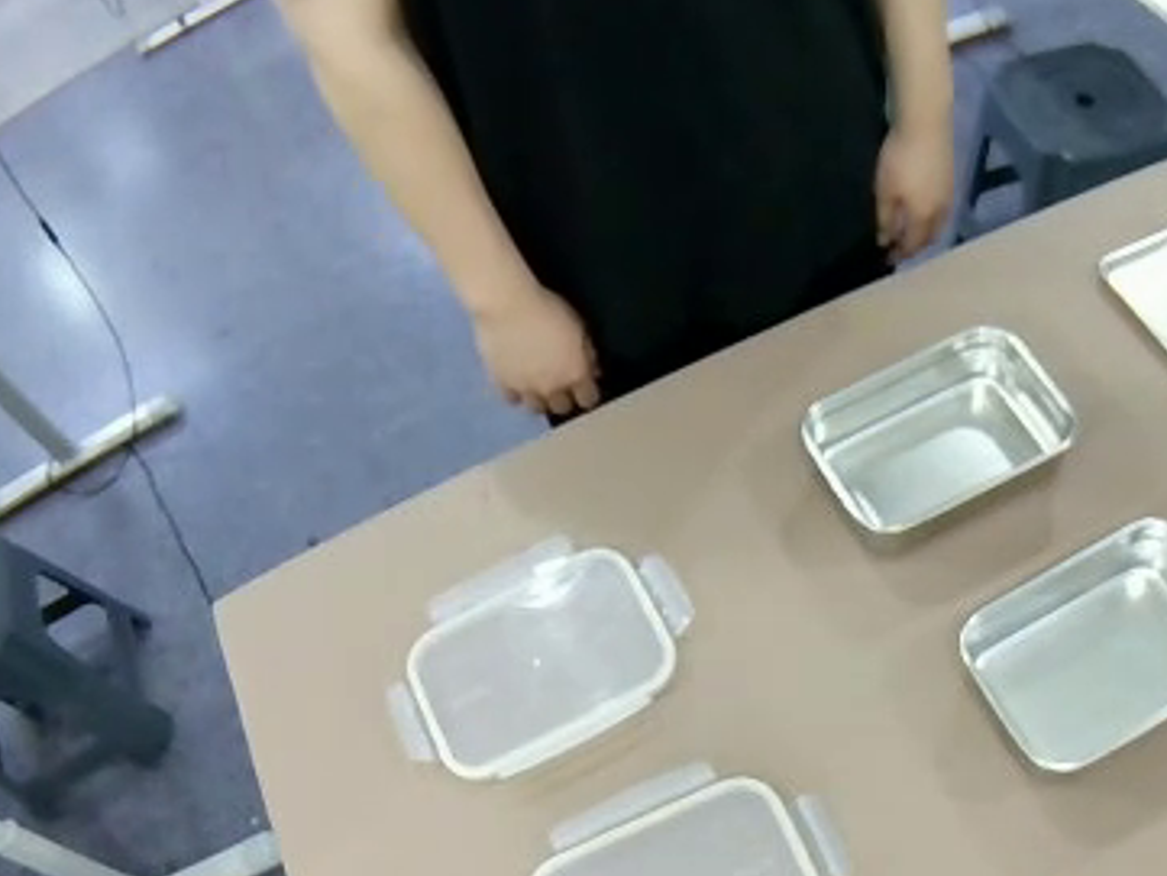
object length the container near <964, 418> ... 18.7 cm
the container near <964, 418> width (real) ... 11.7 cm
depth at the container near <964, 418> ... 90.1 cm
